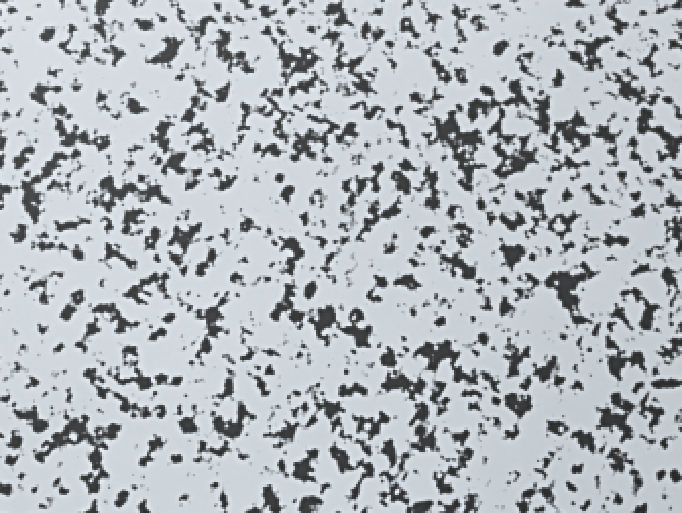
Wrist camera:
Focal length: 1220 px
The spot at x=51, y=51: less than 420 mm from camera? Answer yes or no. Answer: Yes
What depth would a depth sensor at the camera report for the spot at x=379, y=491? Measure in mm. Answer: Approx. 243 mm
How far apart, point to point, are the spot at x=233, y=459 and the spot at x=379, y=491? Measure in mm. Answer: Approx. 30 mm
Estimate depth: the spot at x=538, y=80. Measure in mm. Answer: Approx. 268 mm
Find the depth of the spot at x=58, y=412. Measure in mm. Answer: Approx. 243 mm
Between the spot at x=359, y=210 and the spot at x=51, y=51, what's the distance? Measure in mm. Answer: Approx. 74 mm
